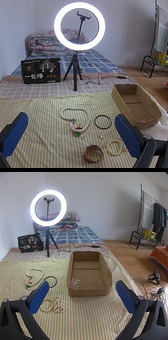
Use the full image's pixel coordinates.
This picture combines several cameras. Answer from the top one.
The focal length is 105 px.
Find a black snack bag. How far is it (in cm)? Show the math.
Pixel: (41, 71)
Endpoints: (40, 58), (41, 83)
Span in the image = sqrt((41 - 40)^2 + (83 - 58)^2) = 25 px
Actual span: about 14.5 cm
Distance = focal length * actual span / span in the image = 105 * 14.5 / 25 = 60.9 cm
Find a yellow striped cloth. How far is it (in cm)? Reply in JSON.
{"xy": [39, 147], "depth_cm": 27.5}
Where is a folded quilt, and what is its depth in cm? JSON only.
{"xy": [49, 44], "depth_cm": 117.5}
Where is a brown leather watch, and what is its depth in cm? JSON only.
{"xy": [93, 153], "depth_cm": 26.2}
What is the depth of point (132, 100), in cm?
47.8
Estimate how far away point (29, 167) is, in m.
0.21
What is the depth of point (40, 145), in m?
0.28
